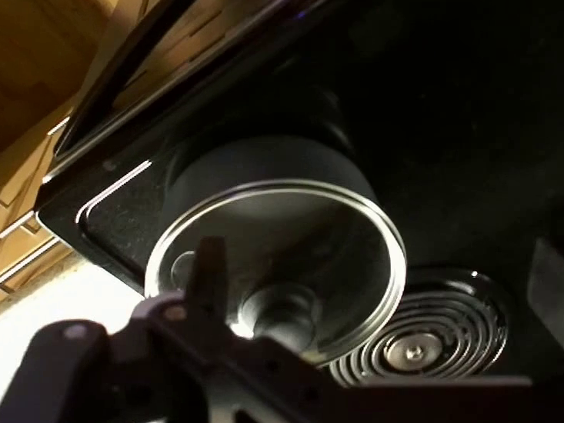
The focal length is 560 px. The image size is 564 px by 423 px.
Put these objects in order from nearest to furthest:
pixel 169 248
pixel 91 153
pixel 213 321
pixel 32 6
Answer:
pixel 213 321 → pixel 169 248 → pixel 91 153 → pixel 32 6

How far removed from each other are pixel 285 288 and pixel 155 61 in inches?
9.43

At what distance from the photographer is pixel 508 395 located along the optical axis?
0.10 m

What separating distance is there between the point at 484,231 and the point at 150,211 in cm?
31.9

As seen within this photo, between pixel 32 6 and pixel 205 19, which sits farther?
pixel 32 6

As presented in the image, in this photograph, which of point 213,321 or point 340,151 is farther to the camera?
point 340,151

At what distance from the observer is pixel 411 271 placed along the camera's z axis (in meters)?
0.58

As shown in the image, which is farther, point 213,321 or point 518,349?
point 518,349

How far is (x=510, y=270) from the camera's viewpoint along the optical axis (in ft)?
1.93

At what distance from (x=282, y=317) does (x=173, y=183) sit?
6.11 inches

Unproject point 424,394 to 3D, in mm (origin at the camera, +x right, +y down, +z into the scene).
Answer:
(24, 31, 96)

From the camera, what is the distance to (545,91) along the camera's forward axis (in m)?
0.47

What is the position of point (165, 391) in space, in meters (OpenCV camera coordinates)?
(-0.024, 0.037, 0.116)

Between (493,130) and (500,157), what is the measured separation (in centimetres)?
3.1

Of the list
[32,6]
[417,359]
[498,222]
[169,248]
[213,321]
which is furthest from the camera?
[32,6]

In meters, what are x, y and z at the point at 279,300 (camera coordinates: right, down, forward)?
(-0.002, 0.062, 0.393)

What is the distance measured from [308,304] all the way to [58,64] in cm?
111.8

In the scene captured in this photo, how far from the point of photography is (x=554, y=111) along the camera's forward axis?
477 mm

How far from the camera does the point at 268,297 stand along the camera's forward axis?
1.299 ft

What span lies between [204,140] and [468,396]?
379 millimetres

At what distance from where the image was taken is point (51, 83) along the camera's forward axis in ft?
4.32

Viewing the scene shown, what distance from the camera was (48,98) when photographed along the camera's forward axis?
1334 millimetres

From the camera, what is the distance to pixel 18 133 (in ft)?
4.53
